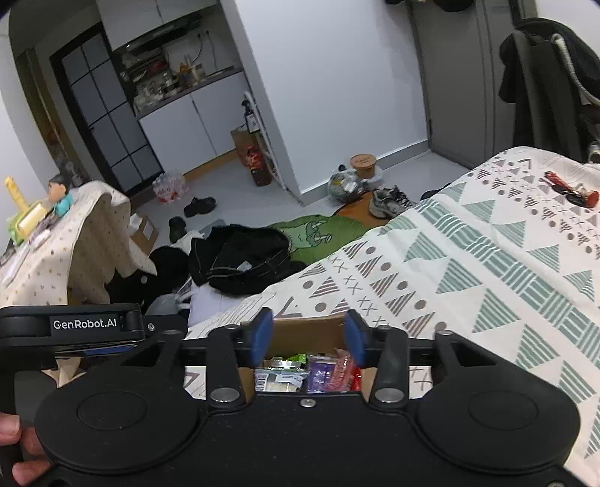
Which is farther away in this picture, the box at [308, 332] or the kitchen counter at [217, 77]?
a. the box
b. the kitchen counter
b.
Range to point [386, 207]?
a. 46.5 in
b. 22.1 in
a.
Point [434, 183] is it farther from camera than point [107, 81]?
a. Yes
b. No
b.
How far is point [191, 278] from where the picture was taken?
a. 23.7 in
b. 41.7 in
b.
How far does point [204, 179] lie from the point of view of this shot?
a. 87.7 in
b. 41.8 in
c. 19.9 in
a.
